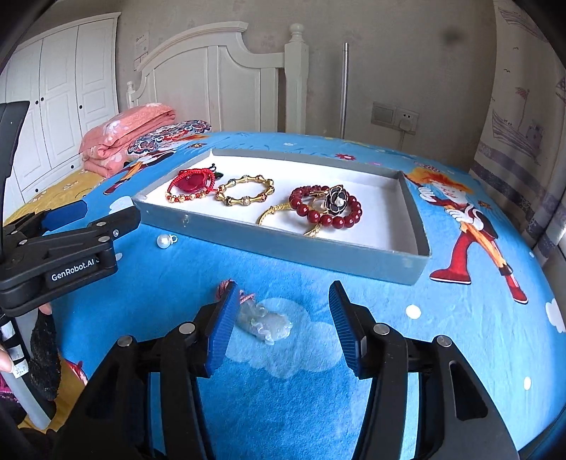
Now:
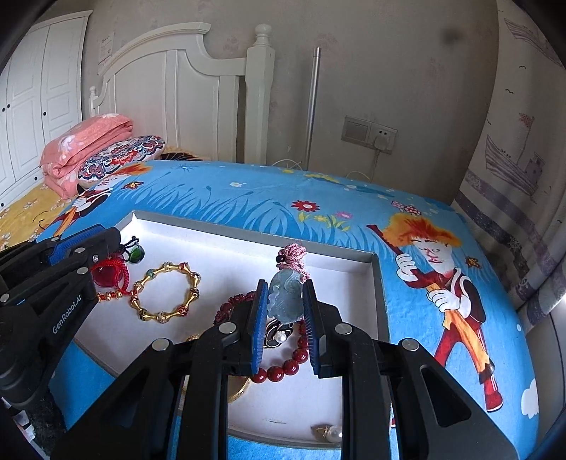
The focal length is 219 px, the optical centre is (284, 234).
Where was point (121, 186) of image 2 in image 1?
[185, 146]
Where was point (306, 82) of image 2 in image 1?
[337, 73]
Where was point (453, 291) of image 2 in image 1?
[467, 213]
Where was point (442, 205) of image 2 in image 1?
[460, 171]
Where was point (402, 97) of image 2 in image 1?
[421, 84]
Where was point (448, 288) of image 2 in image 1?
[462, 211]
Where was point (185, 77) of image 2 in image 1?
[227, 69]
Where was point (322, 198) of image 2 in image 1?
[358, 154]
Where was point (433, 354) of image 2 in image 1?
[455, 242]
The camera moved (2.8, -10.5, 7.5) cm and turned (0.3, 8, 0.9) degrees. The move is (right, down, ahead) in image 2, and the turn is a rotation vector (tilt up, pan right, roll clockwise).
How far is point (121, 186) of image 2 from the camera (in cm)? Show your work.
In image 1: (185, 146)
Lens distortion: too large to triangulate
Estimated depth ≈ 34.2 cm
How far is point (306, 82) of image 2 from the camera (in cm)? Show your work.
In image 1: (337, 73)
Lens distortion: too large to triangulate
Estimated depth ≈ 60.5 cm
